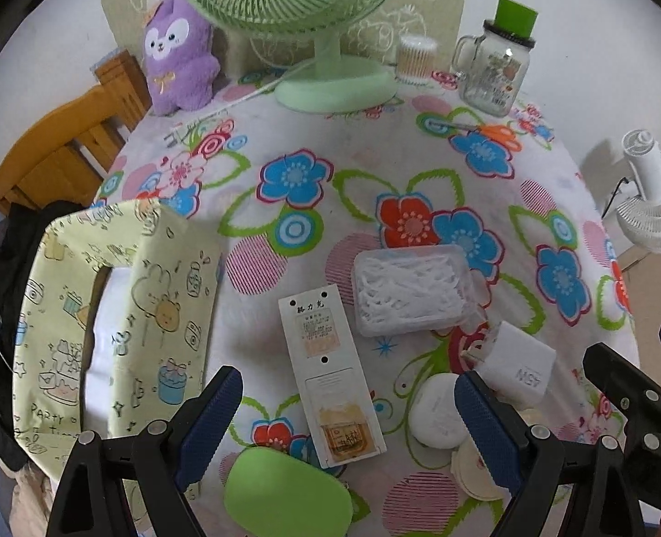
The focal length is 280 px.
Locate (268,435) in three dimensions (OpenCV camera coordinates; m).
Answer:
(-0.047, 0.118, 0.174)

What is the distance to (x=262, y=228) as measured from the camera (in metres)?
0.249

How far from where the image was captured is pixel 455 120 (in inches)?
12.27

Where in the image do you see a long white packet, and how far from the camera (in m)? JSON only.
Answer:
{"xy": [330, 380], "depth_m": 0.170}

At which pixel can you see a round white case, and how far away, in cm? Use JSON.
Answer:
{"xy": [436, 414], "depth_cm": 15.9}

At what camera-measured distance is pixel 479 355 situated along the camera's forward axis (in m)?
0.182

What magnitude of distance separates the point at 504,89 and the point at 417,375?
0.374 metres

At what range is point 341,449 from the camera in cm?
15.0

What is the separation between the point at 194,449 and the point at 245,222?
0.702 ft

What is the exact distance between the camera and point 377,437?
152 millimetres

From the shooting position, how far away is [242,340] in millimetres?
206

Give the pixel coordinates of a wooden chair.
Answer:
[64, 155]

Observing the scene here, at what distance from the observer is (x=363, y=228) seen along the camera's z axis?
0.791 feet

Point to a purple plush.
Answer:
(178,58)

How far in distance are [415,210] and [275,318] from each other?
0.155 m

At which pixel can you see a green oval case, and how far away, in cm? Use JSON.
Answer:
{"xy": [286, 499], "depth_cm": 14.1}

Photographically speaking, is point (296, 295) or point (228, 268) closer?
point (296, 295)

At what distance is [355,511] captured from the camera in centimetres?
14.4

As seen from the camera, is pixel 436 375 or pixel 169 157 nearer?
pixel 436 375

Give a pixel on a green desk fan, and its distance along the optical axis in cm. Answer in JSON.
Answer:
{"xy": [325, 53], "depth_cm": 29.7}

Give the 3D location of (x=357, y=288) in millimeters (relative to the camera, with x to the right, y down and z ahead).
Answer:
(20, 15, 203)

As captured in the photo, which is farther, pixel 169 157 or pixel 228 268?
pixel 169 157

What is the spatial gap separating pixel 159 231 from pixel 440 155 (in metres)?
0.279
